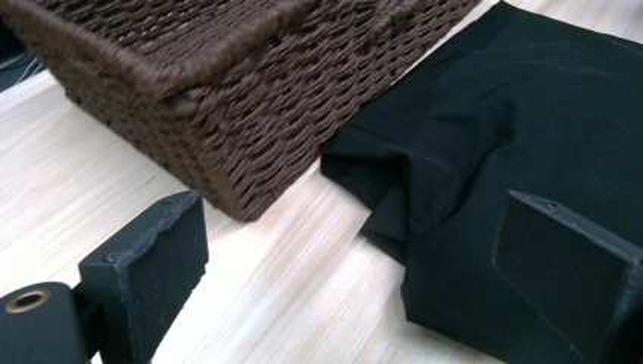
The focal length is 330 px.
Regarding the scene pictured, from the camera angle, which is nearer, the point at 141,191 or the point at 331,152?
the point at 331,152

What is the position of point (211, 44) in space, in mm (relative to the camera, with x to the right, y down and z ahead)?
(-46, -58, 138)

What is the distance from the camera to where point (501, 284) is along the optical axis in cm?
15.5

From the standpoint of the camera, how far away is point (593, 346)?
6.5 cm

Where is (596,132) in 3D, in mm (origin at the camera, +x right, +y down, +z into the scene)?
(167, -30, 198)

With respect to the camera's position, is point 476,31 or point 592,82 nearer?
point 592,82

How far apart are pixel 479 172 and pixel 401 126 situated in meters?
0.066

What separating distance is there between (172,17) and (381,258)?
35.3 centimetres

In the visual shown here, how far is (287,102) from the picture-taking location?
19.3 centimetres

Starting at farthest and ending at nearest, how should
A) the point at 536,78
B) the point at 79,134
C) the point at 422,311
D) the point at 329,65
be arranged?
the point at 79,134 → the point at 536,78 → the point at 329,65 → the point at 422,311

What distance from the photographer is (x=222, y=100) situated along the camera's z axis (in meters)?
0.153

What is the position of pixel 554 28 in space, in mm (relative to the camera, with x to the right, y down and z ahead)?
(208, -138, 291)

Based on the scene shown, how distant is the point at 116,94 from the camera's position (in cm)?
19.4

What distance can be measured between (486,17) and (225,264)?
12.73 inches

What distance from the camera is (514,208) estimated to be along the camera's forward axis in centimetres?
8.5

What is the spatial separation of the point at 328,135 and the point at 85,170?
0.207 meters

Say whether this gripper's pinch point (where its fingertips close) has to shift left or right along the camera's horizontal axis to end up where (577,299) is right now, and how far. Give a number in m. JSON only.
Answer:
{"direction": "right", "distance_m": 0.044}

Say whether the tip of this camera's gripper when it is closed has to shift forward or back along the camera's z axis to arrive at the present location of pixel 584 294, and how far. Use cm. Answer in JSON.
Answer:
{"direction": "back", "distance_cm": 4.7}

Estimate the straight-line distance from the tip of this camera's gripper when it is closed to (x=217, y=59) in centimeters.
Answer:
8.2

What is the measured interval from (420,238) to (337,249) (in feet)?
0.178

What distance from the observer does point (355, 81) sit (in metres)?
0.243

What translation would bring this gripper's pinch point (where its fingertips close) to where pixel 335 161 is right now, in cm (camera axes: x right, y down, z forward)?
(0.1, -2.2, 12.1)

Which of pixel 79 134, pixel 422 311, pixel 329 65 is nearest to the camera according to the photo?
pixel 422 311

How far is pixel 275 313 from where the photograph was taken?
7.48 inches

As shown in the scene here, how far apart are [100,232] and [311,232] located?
153 millimetres

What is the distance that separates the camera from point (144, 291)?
0.065 metres

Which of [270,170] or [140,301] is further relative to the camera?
[270,170]
